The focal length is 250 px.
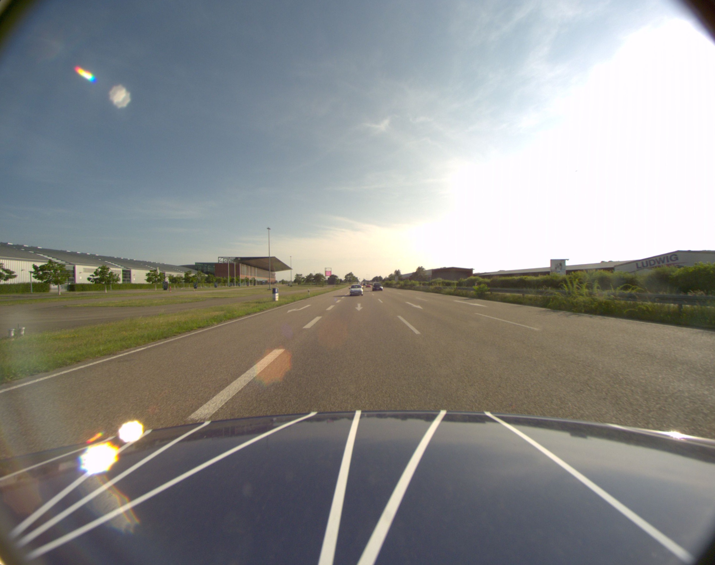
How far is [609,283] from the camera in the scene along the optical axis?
30.3 metres

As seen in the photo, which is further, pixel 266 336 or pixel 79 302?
pixel 79 302

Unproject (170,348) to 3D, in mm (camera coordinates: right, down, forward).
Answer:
(-5366, 1787, 7141)

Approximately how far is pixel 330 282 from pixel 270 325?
6872 centimetres

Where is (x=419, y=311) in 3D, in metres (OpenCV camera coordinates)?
(3.35, 1.41, 13.83)

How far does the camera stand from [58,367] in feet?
17.1

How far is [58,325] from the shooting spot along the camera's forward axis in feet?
53.7

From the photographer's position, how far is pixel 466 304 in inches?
653

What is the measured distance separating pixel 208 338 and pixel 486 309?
12872 mm

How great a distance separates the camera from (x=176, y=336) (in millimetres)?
8530

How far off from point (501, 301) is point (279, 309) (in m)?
14.9

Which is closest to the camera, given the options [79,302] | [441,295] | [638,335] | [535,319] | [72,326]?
[638,335]

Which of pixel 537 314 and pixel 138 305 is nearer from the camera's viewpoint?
pixel 537 314

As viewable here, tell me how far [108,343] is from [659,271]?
1631 inches

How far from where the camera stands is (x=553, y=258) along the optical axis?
54709mm

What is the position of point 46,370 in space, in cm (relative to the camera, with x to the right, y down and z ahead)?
(-629, 172, 505)

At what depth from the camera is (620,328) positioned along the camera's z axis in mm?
7578

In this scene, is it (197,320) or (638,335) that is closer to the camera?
(638,335)

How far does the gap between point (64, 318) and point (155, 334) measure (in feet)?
60.2

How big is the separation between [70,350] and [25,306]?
32.2 meters

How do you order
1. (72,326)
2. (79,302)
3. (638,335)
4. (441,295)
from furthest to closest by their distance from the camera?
(79,302)
(441,295)
(72,326)
(638,335)

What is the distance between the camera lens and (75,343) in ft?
26.8

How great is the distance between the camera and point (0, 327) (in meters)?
15.2
